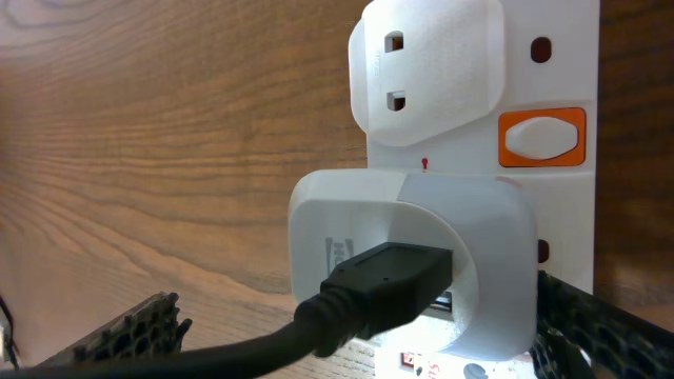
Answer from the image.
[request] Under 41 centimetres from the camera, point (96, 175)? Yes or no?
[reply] Yes.
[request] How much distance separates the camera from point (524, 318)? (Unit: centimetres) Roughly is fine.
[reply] 7 centimetres.
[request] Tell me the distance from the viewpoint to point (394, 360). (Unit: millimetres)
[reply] 126 millimetres.
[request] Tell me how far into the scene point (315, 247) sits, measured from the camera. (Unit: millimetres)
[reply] 97 millimetres.
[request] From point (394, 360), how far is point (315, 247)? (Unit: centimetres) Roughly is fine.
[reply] 6 centimetres.
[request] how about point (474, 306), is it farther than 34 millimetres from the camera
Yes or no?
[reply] Yes.
